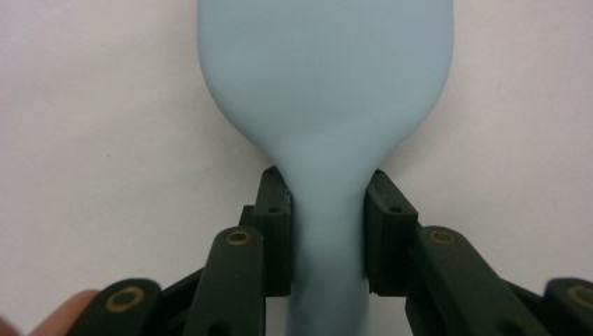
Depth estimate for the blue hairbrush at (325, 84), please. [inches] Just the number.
2.9

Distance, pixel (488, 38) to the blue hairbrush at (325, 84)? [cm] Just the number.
10.3

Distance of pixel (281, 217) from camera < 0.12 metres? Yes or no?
yes

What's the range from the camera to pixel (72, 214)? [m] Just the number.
0.122

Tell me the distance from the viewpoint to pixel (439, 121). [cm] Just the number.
12.6

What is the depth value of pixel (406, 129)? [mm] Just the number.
79

